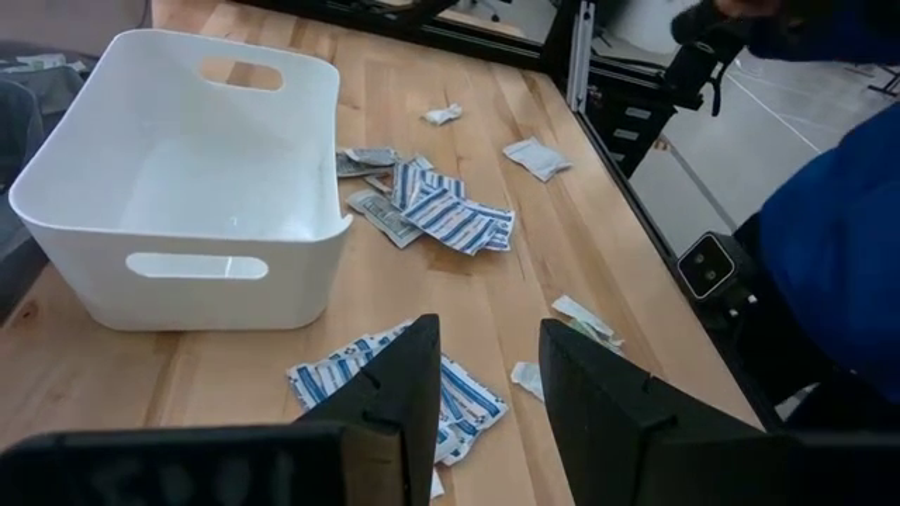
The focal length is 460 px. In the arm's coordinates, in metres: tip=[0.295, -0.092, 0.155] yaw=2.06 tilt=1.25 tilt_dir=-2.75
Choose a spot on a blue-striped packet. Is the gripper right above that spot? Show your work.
Blue-striped packet: at (439, 212)
Going straight down, the gripper lands: below the picture
Offset right in the picture ≈ 0.012 m
Offset up in the picture ≈ 0.231 m
Picture right, in the arm's axes = (cos(yaw), sin(yaw)) = (cos(2.06), sin(2.06)) = (-0.470, 0.883)
Picture up, in the arm's axes = (-sin(yaw), cos(yaw)) = (-0.883, -0.470)
Move = offset right * picture right + offset up * picture up = 0.012 * (-0.470, 0.883) + 0.231 * (-0.883, -0.470) = (-0.210, -0.098) m
New position = tip + move = (0.295, -0.092) + (-0.210, -0.098) = (0.085, -0.190) m
Length of the move = sqrt((-0.210)^2 + (-0.098)^2) = 0.232 m
Lined up (within 0.02 m)? 0.232 >= 0.02, so no
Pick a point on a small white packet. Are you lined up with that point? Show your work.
Small white packet: at (436, 117)
Going straight down, the gripper lands: below the picture
Offset right in the picture ≈ 0.002 m
Offset up in the picture ≈ 0.399 m
Picture right, in the arm's axes = (cos(yaw), sin(yaw)) = (cos(2.06), sin(2.06)) = (-0.470, 0.883)
Picture up, in the arm's axes = (-sin(yaw), cos(yaw)) = (-0.883, -0.470)
Move = offset right * picture right + offset up * picture up = 0.002 * (-0.470, 0.883) + 0.399 * (-0.883, -0.470) = (-0.353, -0.186) m
New position = tip + move = (0.295, -0.092) + (-0.353, -0.186) = (-0.058, -0.278) m
Length of the move = sqrt((-0.353)^2 + (-0.186)^2) = 0.399 m
Lined up (within 0.02 m)? 0.399 >= 0.02, so no
